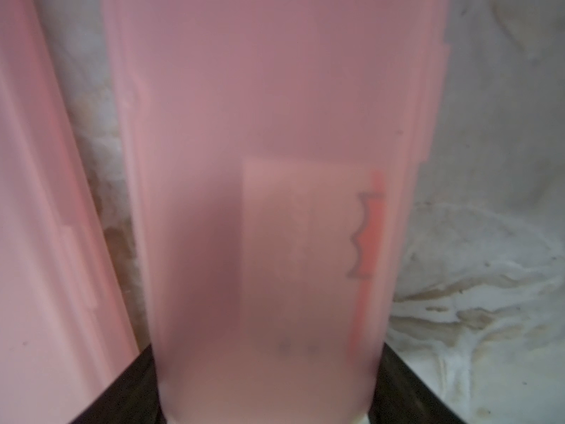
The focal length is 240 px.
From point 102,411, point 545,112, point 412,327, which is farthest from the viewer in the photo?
point 412,327

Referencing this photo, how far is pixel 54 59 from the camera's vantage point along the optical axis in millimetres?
63

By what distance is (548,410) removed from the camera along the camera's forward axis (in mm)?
121

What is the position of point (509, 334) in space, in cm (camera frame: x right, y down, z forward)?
(9.5, 4.8, 10.5)

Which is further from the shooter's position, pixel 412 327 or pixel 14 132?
pixel 412 327

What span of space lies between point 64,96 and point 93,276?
2.22 inches

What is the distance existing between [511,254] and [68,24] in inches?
6.31

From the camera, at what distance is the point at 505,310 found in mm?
101

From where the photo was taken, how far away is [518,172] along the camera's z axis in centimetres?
8.5

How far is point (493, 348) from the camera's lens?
0.351 ft

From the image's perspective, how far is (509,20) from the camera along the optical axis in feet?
0.233

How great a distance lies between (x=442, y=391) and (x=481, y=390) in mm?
18

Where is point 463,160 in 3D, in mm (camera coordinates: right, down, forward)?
(59, -16, 82)

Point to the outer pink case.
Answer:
(265,147)

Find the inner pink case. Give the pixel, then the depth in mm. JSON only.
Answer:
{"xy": [8, 184], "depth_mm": 71}

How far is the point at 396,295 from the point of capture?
9.5 cm

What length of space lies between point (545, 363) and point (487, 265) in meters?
0.060

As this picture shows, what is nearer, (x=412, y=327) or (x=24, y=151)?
(x=24, y=151)

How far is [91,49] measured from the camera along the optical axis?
0.209 feet
